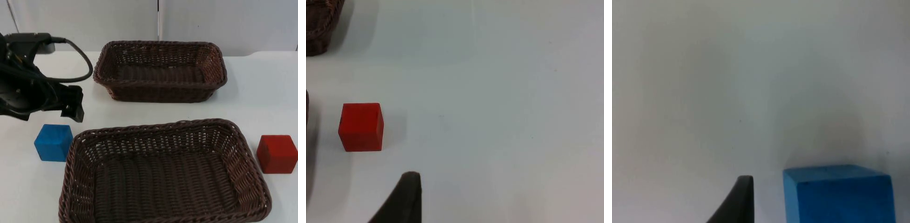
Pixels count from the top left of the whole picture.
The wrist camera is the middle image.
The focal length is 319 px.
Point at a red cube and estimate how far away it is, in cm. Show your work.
Location: (362, 127)
Endpoints: (361, 103), (361, 151)
Span in the image = 151 − 103 = 48 px
Real span ≈ 6.6 cm
Depth = focal length × real span ÷ span in the image = 319 × 6.6 ÷ 48 = 43.9 cm
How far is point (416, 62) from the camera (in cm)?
56.1
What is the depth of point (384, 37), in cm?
60.7
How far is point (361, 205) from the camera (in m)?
0.394
